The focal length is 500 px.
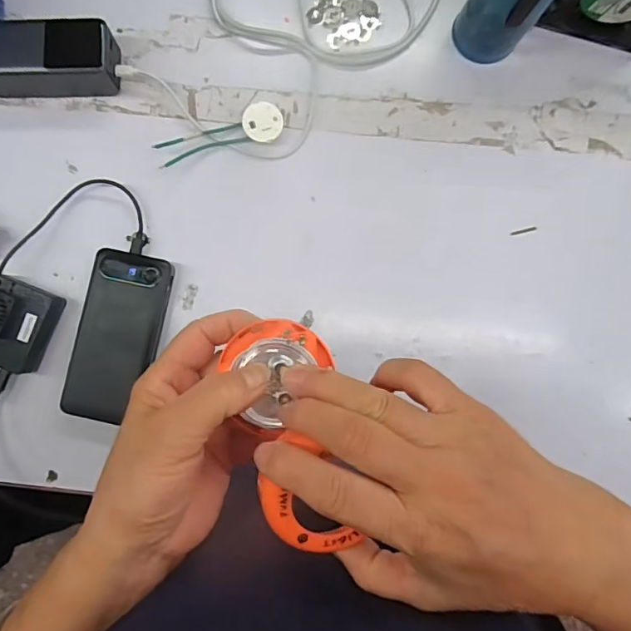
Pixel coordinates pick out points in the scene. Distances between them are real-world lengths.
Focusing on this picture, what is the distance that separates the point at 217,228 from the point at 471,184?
0.253 m

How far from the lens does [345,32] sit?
1.625 feet

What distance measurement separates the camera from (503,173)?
503mm

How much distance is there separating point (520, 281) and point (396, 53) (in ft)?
0.849

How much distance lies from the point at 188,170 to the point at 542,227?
0.349 m

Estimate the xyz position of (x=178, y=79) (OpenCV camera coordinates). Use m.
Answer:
(-0.141, -0.243, 0.481)

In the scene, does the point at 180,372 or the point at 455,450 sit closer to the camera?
the point at 455,450

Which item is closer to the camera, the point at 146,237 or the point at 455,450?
the point at 455,450

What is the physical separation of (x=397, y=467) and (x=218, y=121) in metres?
0.393

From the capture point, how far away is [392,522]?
214 mm

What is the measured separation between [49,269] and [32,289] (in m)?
0.030

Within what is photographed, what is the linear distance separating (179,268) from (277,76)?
0.719 feet

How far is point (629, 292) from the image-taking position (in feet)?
1.663

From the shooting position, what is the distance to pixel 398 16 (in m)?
0.499

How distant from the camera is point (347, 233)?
48.2 centimetres

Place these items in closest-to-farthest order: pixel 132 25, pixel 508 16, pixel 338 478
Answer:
1. pixel 338 478
2. pixel 508 16
3. pixel 132 25

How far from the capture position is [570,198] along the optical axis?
1.674 ft

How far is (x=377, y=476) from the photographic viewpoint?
0.216m

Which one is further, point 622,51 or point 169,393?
point 622,51

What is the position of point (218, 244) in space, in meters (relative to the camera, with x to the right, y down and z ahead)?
(-0.097, -0.070, 0.474)

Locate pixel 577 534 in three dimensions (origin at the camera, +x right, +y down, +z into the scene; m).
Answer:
(0.108, 0.091, 0.229)

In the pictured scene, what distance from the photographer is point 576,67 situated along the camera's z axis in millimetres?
517

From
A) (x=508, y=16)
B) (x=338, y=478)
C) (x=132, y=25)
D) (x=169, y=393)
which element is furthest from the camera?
(x=132, y=25)
